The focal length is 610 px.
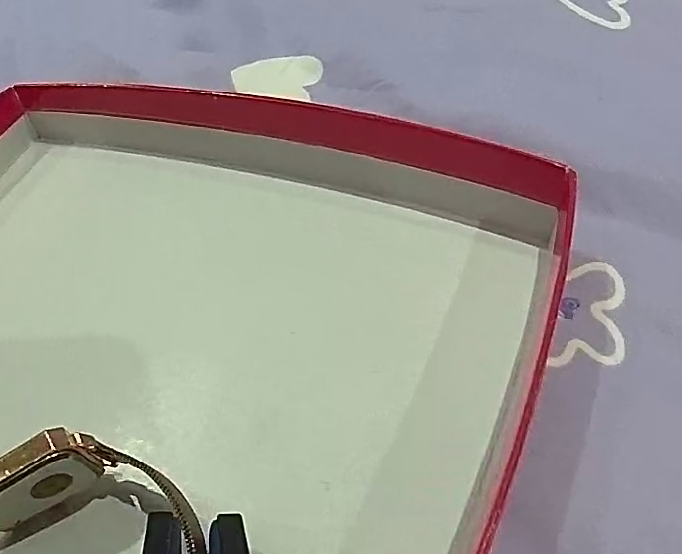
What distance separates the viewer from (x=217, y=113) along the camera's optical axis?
198 millimetres

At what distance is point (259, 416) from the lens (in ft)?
0.47

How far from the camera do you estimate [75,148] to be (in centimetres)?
22.1

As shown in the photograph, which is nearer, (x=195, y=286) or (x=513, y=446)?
(x=513, y=446)

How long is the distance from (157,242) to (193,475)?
8.0cm

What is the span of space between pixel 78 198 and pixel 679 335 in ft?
0.65

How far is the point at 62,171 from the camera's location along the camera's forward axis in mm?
212

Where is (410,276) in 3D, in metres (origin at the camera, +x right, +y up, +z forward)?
(0.020, 0.001, 0.171)

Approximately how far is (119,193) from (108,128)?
33 millimetres

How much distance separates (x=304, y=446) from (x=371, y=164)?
90mm

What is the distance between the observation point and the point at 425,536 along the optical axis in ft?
0.41

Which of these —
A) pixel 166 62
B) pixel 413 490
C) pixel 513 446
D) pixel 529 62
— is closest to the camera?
pixel 513 446

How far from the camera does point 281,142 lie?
0.20m

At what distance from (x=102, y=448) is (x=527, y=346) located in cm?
10.5

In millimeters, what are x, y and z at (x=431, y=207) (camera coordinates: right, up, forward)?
(28, 21, 186)

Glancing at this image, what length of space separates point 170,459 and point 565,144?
0.524ft

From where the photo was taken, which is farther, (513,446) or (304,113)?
(304,113)

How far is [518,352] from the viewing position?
153 mm

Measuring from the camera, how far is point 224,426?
0.14 metres

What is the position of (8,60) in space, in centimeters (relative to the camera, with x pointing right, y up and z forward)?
(-15.5, 11.4, 25.8)

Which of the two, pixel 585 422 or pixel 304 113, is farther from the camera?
pixel 304 113

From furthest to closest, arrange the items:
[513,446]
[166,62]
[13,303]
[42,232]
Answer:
[166,62] > [42,232] > [13,303] > [513,446]

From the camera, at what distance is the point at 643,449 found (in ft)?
0.44
